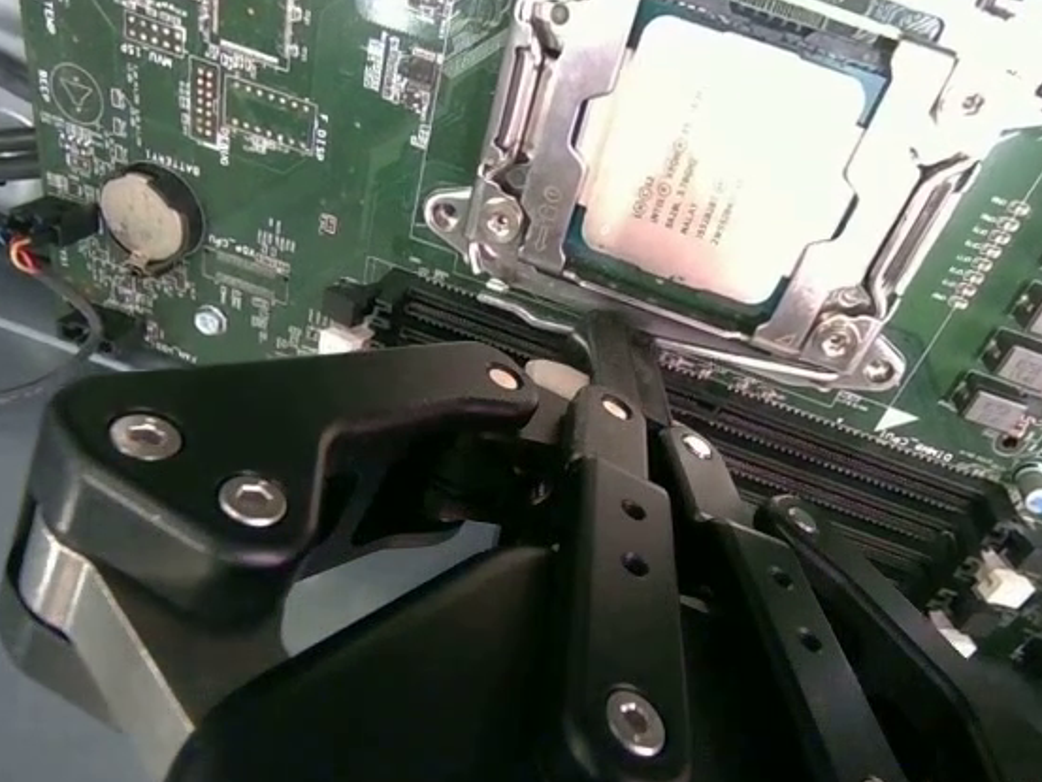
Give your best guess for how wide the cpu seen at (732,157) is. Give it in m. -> 0.047 m or so.
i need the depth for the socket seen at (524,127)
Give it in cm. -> The depth is 13.7 cm.
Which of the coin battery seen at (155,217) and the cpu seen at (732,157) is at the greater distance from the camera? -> The coin battery lies farther out.
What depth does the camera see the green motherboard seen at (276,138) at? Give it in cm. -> Roughly 15.6 cm.
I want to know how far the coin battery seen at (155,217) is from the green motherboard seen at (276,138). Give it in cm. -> Somewhere around 3.4 cm.
